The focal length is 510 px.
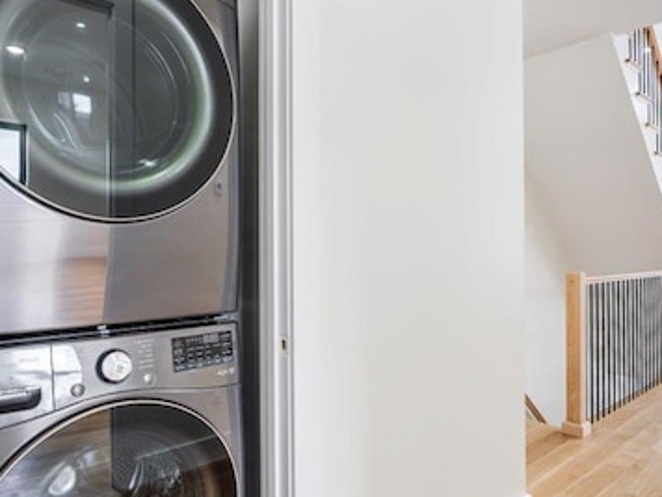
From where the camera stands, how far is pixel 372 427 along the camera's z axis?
1.33 meters

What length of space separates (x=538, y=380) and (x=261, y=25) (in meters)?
4.78

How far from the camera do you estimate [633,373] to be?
12.8 ft

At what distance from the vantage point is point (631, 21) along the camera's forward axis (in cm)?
358

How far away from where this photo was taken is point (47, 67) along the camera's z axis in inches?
36.2

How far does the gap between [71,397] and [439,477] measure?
113 cm

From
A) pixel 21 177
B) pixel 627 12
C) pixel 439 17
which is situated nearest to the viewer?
pixel 21 177

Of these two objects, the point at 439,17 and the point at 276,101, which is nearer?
the point at 276,101

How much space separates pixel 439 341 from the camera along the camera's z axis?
156 cm

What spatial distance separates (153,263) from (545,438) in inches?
108

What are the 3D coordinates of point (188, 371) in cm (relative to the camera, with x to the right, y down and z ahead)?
(-30, 26, 101)

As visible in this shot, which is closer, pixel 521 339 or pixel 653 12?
pixel 521 339

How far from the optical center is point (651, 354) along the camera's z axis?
13.7 ft

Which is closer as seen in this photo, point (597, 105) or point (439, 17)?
point (439, 17)

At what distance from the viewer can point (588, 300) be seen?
3.26 meters

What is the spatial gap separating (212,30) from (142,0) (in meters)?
0.16

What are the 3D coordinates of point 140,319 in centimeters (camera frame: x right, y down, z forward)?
(-38, 14, 98)

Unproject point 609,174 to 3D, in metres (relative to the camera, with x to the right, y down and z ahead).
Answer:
(2.30, -0.59, 4.38)

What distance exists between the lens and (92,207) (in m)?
0.94

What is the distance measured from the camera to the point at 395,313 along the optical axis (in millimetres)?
1418

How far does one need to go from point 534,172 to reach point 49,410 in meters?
4.67

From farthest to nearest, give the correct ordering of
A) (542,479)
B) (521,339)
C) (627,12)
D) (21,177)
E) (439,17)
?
(627,12) > (542,479) > (521,339) > (439,17) > (21,177)

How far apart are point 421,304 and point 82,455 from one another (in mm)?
975
